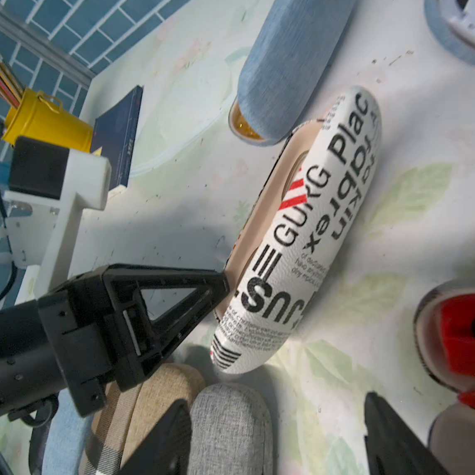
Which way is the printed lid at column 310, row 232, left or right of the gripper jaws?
right
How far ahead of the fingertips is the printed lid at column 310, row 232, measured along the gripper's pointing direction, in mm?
around 68 mm
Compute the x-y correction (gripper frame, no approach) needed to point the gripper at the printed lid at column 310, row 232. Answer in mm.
right 17 mm; up 31 mm
